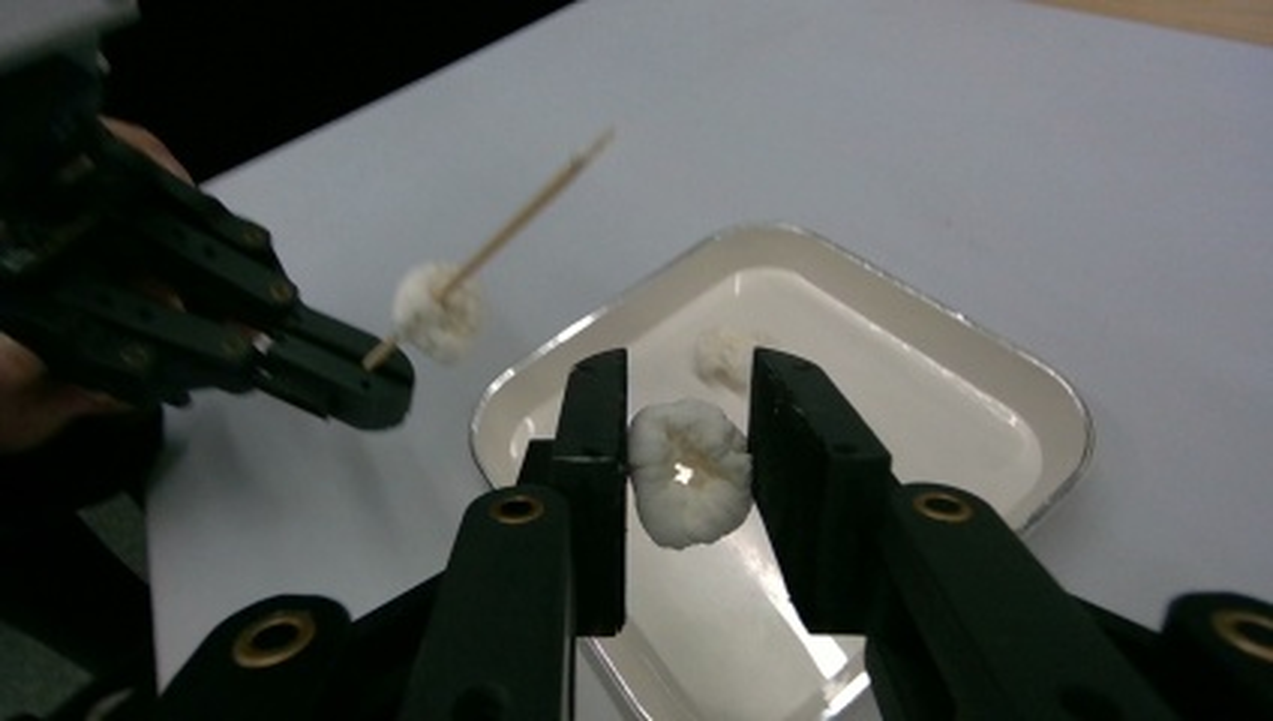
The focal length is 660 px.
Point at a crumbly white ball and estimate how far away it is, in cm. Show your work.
Position in the image: (686, 443)
Endpoints: (679, 400), (703, 542)
Span in pixels = √((703 − 679)² + (542 − 400)²) = 144 px
Actual span ≈ 2.1 cm
Distance = focal length × actual span / span in pixels = 660 × 2.1 / 144 = 9.6 cm
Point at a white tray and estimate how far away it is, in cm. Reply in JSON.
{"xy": [974, 413], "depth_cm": 20.8}
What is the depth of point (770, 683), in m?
0.170
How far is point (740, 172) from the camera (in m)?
0.335
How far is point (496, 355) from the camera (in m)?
0.286
